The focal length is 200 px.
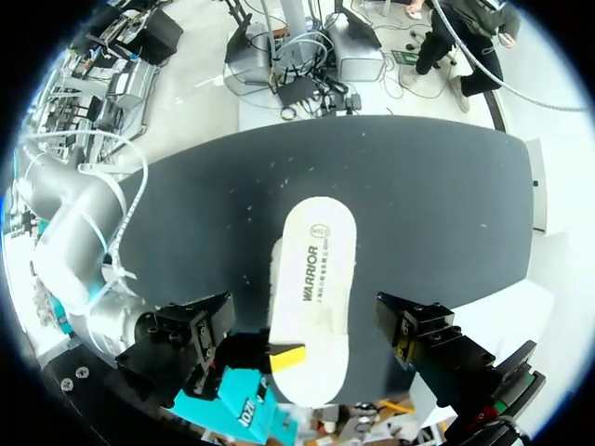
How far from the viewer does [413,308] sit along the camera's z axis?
7.4 centimetres

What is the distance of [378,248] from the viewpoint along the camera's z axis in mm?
304

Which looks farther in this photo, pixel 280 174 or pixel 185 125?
pixel 185 125

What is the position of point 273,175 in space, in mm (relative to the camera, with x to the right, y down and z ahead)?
(-47, -85, 306)

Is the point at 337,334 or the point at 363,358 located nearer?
the point at 337,334

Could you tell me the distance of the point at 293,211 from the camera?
0.548 ft

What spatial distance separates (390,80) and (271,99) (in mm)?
725

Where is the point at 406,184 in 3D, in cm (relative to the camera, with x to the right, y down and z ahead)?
(16.9, -7.1, 28.3)

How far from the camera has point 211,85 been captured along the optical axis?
0.986 meters

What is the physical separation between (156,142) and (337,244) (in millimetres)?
1629

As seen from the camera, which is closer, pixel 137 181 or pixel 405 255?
pixel 405 255

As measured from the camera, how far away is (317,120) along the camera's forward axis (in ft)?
0.935

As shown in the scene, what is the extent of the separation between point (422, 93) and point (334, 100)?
61.8cm

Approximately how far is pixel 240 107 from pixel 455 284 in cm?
120.8

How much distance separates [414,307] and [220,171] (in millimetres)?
339

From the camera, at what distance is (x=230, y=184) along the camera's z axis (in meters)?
0.317

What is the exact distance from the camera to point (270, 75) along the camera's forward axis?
2.459ft

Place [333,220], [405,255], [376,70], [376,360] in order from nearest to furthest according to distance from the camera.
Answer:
[333,220], [405,255], [376,360], [376,70]

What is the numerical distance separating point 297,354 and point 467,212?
366 mm

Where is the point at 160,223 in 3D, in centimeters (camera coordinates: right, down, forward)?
(-31.3, -1.0, 35.0)

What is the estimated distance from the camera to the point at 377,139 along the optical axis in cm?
27.8

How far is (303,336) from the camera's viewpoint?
0.170 m

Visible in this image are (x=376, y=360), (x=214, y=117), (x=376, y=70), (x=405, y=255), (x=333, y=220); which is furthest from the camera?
(x=214, y=117)
